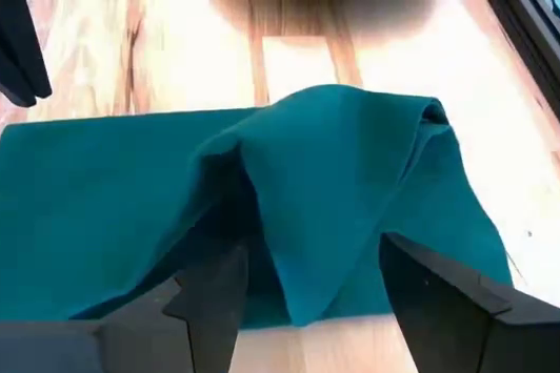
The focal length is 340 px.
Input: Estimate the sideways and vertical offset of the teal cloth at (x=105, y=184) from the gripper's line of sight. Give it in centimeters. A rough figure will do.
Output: 10 centimeters left / 0 centimeters up
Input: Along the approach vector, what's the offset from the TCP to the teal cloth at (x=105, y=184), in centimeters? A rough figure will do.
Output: Approx. 6 centimeters
